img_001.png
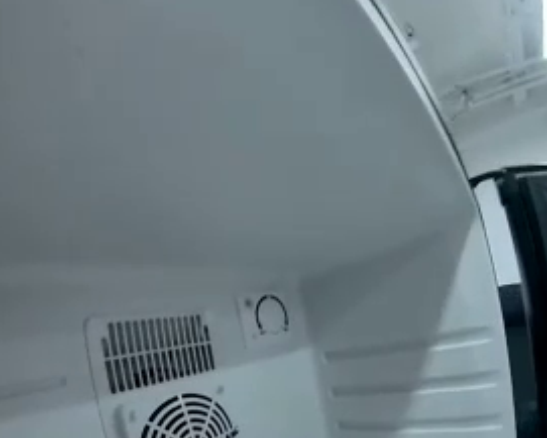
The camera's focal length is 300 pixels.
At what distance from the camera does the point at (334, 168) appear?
5.9 in
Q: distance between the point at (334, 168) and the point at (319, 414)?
11.0 in
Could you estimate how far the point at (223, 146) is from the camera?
4.8 in
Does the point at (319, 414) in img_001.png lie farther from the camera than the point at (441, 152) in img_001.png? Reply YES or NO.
YES
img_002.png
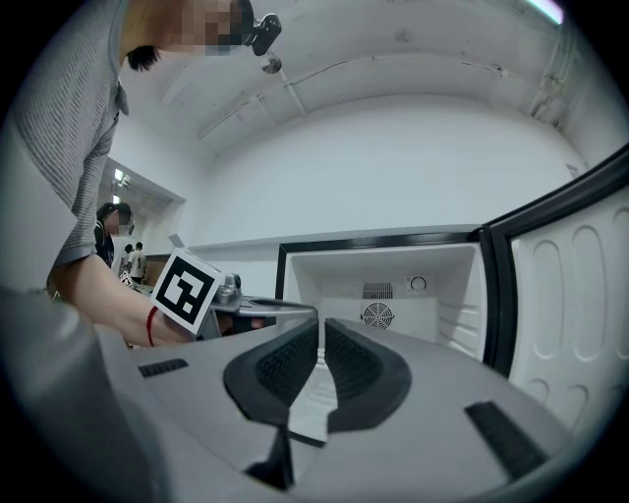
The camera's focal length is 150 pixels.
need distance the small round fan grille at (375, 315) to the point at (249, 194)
67.4 in
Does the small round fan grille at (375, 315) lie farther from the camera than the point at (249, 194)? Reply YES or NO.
NO
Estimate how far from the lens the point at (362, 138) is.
45.8 in
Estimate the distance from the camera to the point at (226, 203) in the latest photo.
67.7 in
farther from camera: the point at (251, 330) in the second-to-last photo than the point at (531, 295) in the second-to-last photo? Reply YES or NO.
YES
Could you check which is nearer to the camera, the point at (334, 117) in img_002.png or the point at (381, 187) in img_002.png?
The point at (381, 187) in img_002.png
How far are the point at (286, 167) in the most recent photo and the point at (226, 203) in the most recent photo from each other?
36.9 in
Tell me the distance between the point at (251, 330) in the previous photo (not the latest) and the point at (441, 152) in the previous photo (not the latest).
8.7 in
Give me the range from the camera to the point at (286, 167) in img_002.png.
56.6 in
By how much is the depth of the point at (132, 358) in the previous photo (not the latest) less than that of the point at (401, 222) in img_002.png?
26.6 in
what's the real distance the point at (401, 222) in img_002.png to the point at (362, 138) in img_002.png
36.3 in
